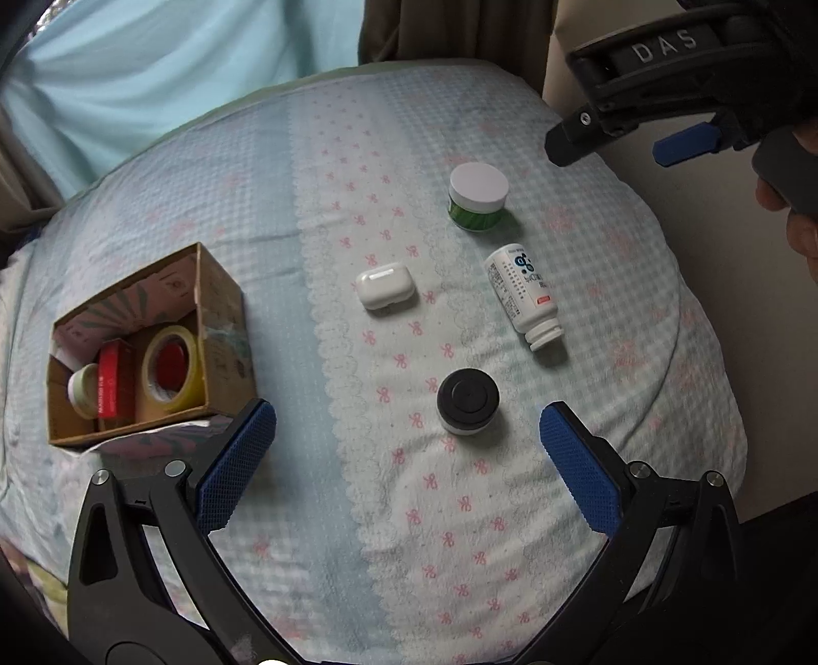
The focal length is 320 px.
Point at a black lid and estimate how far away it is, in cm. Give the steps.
Position in the image: (467, 393)
Opposite edges: (437, 399), (499, 399)
Apparent size = 499 - 437 = 62 px
True size ~ 5.2 cm
Distance from the camera = focal length * true size / apparent size = 320 * 5.2 / 62 = 26.8 cm
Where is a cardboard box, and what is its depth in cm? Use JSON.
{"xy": [185, 289], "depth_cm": 29.2}
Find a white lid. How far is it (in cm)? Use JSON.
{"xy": [478, 187], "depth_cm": 32.7}
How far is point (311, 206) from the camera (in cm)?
38.3
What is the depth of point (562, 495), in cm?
23.7
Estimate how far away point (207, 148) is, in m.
0.457
